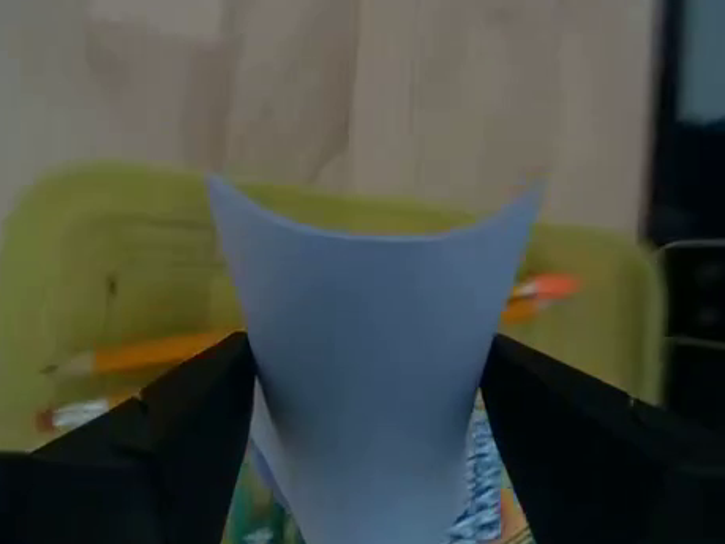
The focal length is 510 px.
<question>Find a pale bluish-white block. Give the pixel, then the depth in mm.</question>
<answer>column 362, row 355, 79 mm</answer>
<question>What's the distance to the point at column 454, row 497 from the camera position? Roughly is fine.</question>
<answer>Roughly 108 mm.</answer>
